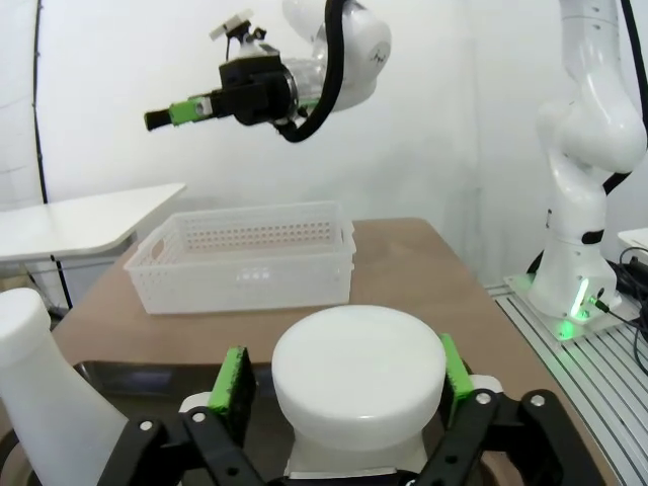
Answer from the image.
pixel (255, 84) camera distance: 35.0 centimetres.
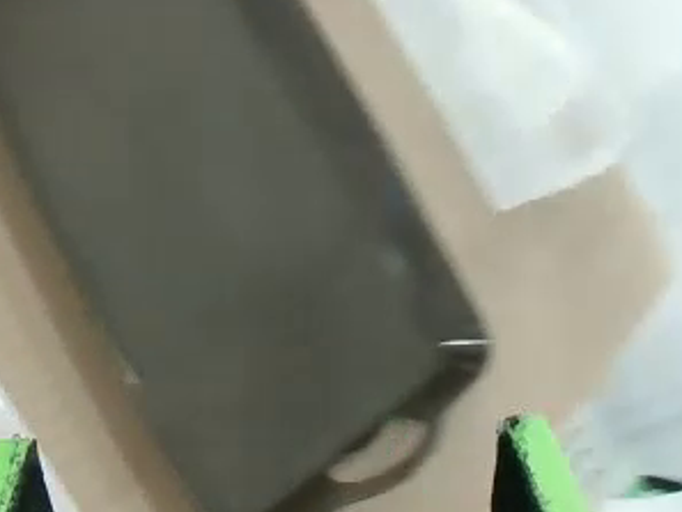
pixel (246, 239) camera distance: 51.6 centimetres.
